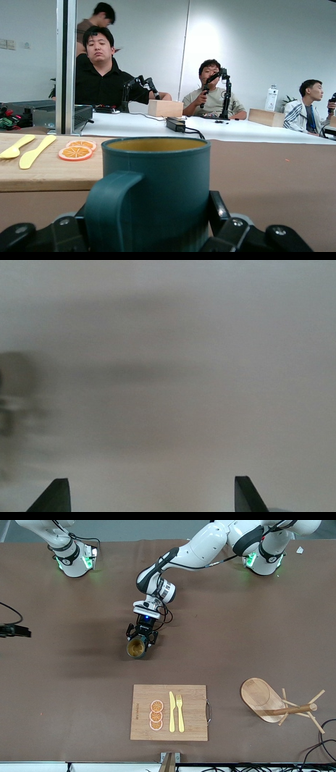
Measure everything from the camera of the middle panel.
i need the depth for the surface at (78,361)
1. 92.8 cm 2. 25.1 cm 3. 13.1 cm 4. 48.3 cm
4

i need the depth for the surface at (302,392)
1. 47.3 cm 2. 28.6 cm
1

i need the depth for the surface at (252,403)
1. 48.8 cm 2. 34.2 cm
1

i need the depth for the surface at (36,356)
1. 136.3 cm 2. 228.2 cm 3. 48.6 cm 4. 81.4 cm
3

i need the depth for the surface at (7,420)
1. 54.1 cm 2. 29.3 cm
1

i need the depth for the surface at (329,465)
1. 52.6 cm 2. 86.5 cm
1

